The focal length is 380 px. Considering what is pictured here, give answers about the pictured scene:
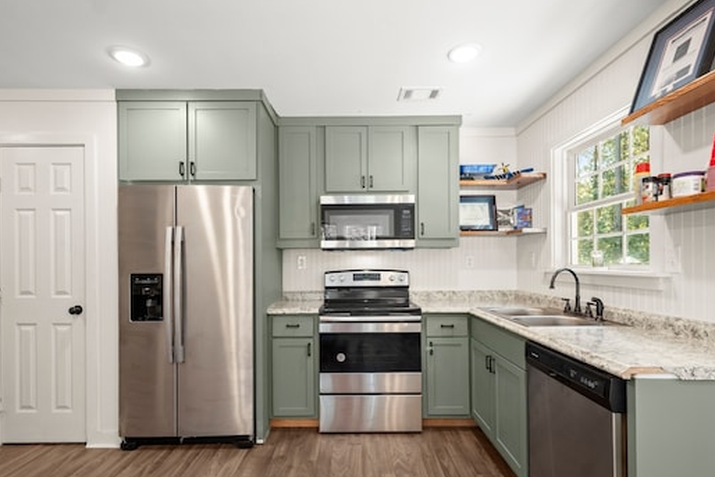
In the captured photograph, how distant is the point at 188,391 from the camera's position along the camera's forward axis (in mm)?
2555

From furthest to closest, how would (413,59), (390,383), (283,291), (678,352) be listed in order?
1. (283,291)
2. (390,383)
3. (413,59)
4. (678,352)

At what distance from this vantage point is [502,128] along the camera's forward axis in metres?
3.61

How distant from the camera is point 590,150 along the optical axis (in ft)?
9.00

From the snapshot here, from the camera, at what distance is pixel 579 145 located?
110 inches

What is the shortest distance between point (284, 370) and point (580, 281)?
2.19 metres

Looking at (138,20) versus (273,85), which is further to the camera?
(273,85)

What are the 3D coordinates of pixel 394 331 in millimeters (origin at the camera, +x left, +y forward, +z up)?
(-277, 2865, -708)

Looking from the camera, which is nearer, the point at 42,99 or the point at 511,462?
the point at 511,462

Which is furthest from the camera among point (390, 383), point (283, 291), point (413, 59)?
point (283, 291)

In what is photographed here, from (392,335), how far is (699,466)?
1.84 meters

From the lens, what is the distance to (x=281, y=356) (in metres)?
2.88

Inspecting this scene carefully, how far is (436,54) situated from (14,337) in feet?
11.1

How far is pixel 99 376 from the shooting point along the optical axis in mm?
2631

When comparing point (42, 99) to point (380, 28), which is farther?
point (42, 99)

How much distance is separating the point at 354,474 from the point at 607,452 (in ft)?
4.81

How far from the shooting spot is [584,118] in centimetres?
257

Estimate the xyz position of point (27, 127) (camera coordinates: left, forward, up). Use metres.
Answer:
(2.33, 2.73, 0.78)

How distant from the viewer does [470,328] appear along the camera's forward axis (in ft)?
9.54

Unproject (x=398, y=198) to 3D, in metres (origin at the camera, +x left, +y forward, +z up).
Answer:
(-0.33, 3.16, 0.32)

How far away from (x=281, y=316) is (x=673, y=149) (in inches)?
99.6

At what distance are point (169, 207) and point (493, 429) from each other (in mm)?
2585

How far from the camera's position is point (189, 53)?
2.31 m
